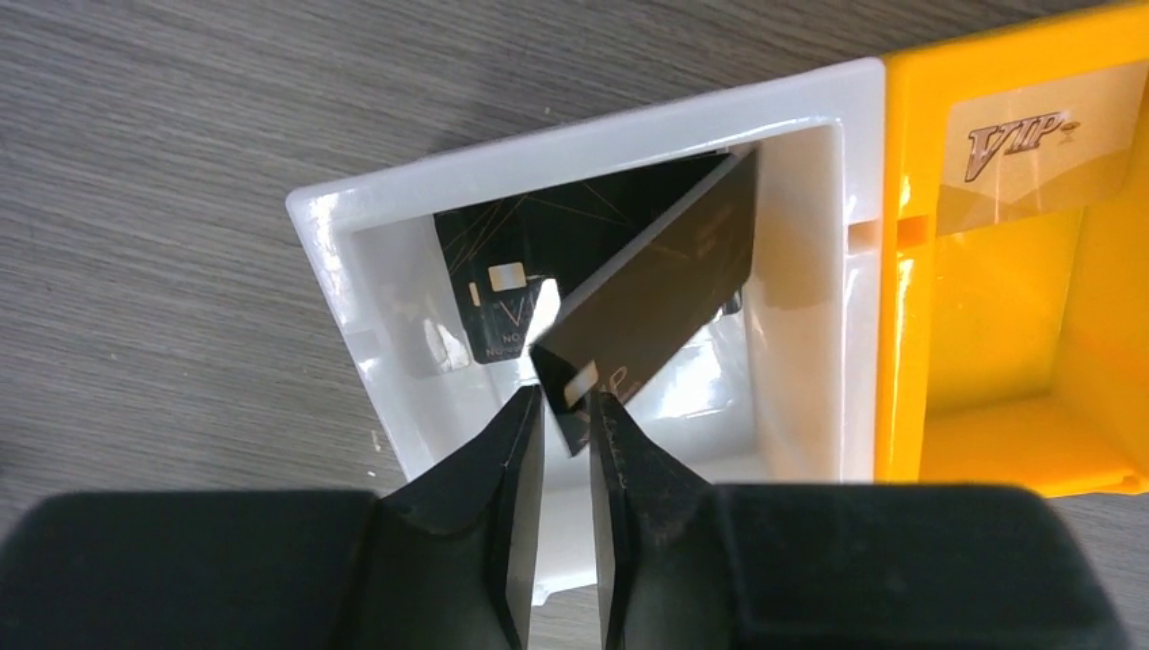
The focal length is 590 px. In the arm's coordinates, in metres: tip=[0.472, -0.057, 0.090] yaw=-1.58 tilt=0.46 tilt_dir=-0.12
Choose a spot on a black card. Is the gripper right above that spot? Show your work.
Black card: at (533, 237)
Going straight down, the gripper lands at: (562, 398)
Error right in the picture ~ -0.007 m
Error up in the picture ~ 0.028 m
Picture right, in the arm's axes = (cos(yaw), sin(yaw)) = (cos(-1.58), sin(-1.58)) = (-0.009, -1.000)
Picture up, in the arm's axes = (-sin(yaw), cos(yaw)) = (1.000, -0.009)
Move = error right * picture right + error up * picture up = -0.007 * (-0.009, -1.000) + 0.028 * (1.000, -0.009) = (0.028, 0.007) m
Target = tip + move = (0.472, -0.057) + (0.028, 0.007) = (0.500, -0.050) m
Length of the move = sqrt(0.028**2 + 0.007**2) = 0.029 m
Lined up (within 0.02 m)? 0.029 >= 0.02, so no
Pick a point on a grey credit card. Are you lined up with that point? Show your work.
Grey credit card: at (632, 314)
Going straight down, the gripper lands at: (562, 398)
Error right in the picture ~ 0.018 m
Error up in the picture ~ 0.020 m
Picture right, in the arm's axes = (cos(yaw), sin(yaw)) = (cos(-1.58), sin(-1.58)) = (-0.009, -1.000)
Picture up, in the arm's axes = (-sin(yaw), cos(yaw)) = (1.000, -0.009)
Move = error right * picture right + error up * picture up = 0.018 * (-0.009, -1.000) + 0.020 * (1.000, -0.009) = (0.020, -0.018) m
Target = tip + move = (0.472, -0.057) + (0.020, -0.018) = (0.492, -0.075) m
Length of the move = sqrt(0.020**2 + (-0.018)**2) = 0.027 m
Lined up (within 0.02 m)? 0.027 >= 0.02, so no
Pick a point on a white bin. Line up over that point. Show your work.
White bin: at (755, 405)
Going straight down, the gripper lands at: (562, 398)
Error right in the picture ~ 0.079 m
Error up in the picture ~ -0.046 m
Picture right, in the arm's axes = (cos(yaw), sin(yaw)) = (cos(-1.58), sin(-1.58)) = (-0.009, -1.000)
Picture up, in the arm's axes = (-sin(yaw), cos(yaw)) = (1.000, -0.009)
Move = error right * picture right + error up * picture up = 0.079 * (-0.009, -1.000) + (-0.046) * (1.000, -0.009) = (-0.047, -0.079) m
Target = tip + move = (0.472, -0.057) + (-0.047, -0.079) = (0.425, -0.136) m
Length of the move = sqrt((-0.047)**2 + (-0.079)**2) = 0.092 m
Lined up to begin with (within 0.02 m)? 0.092 >= 0.02, so no
